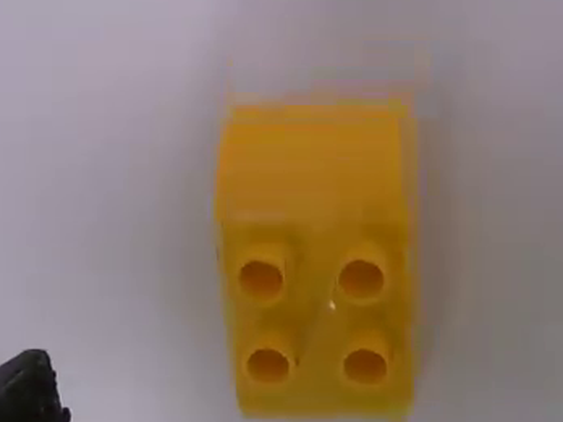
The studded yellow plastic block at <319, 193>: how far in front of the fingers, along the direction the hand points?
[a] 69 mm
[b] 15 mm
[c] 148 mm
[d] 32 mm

[b]

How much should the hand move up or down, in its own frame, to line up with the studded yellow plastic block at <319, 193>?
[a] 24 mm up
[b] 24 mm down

[a]

